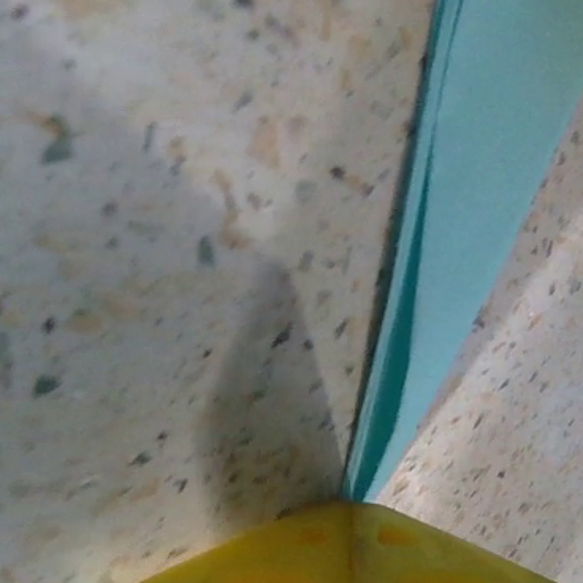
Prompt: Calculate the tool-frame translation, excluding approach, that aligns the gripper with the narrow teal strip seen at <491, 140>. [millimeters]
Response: 19 mm right, 56 mm up

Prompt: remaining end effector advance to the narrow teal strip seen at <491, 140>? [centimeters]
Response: 1.7 cm

